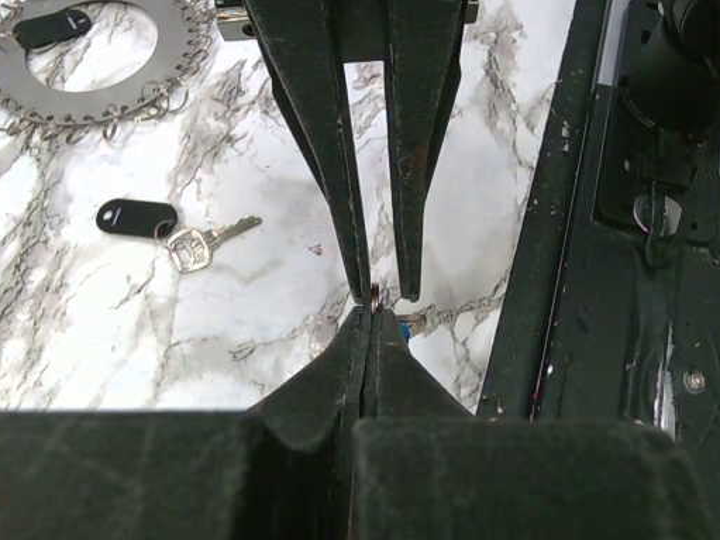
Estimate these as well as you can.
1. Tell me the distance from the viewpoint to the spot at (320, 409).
about 8.2cm
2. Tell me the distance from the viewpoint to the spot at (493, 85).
about 36.3cm
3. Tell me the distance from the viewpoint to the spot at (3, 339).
about 29.7cm
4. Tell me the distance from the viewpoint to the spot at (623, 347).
about 28.8cm
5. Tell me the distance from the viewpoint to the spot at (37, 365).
about 29.1cm
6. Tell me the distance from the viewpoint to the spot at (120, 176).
about 33.7cm
